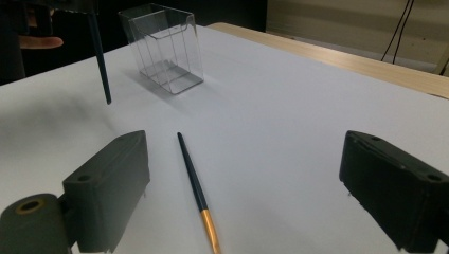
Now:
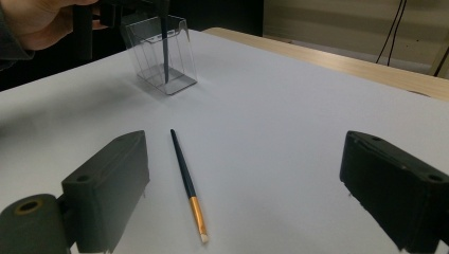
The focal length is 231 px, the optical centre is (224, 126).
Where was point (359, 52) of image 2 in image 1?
[363, 50]
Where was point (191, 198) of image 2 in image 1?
[202, 211]
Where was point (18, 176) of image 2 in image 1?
[15, 179]
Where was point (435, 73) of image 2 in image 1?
[441, 72]
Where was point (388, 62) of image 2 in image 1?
[393, 61]
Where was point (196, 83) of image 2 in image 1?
[202, 81]
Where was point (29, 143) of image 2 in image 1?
[26, 143]
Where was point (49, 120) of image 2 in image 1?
[48, 118]
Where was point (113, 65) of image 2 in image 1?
[115, 60]
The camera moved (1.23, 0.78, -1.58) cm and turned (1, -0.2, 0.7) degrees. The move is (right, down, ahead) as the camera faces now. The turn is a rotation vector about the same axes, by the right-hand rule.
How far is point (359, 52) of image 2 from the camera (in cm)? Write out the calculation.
Match in image 1: (363, 50)
Lens distortion: small
With the camera's turn undone = (363, 50) rotated by (-1, 0.2, -0.7) degrees = (362, 53)
Disparity in x = 362 − 359 = 3 px, too small to triangulate
Depth ≈ 132.6 cm
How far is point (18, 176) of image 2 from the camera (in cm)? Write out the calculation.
Match in image 1: (15, 179)
Lens distortion: small
With the camera's turn undone = (15, 179) rotated by (-1, 0.2, -0.7) degrees = (16, 186)
Disparity in y = 186 − 176 = 10 px
Pixels from centre = 186 − 126 = 60 px
Depth = (focal length × move down − pixels from centre × move ahead) / disparity = (231 × 0.78 − 60 × (-1.58)) / 10 = (180.18 − (-94.8)) / 10 = 274.98 / 10 = 27.5 cm
